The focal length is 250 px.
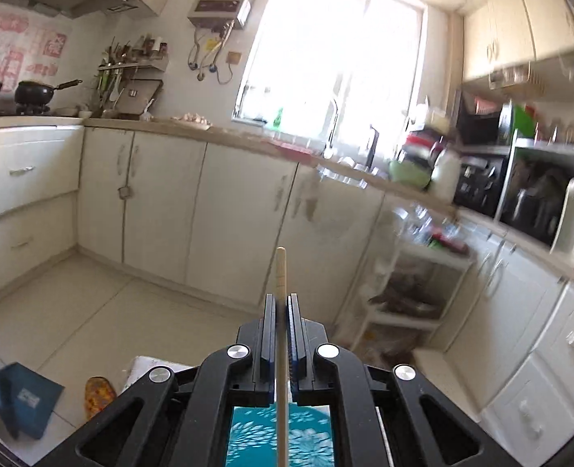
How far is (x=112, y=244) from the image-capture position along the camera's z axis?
1.07 meters

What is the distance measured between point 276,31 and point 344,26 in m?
0.46

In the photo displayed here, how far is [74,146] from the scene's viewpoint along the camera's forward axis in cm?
83.7

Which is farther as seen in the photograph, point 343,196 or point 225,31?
point 225,31

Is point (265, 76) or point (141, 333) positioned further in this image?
point (265, 76)

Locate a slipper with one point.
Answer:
[99, 393]

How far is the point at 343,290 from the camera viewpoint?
1092 mm

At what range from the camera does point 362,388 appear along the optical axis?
0.06 meters

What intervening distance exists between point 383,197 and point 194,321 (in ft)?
3.18

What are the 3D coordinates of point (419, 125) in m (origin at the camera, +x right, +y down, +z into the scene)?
(0.748, -0.605, 1.175)

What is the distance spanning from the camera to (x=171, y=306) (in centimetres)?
105.0

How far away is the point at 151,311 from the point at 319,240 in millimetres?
808

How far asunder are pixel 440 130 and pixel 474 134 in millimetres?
250

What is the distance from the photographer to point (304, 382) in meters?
0.07

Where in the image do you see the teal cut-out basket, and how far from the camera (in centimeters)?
(302, 442), 15.8 centimeters

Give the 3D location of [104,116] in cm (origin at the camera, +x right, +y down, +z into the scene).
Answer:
(-109.9, -72.2, 110.8)

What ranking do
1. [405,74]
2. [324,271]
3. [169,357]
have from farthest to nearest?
[405,74]
[324,271]
[169,357]

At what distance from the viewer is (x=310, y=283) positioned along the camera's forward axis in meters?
1.09

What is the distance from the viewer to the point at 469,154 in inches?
43.15
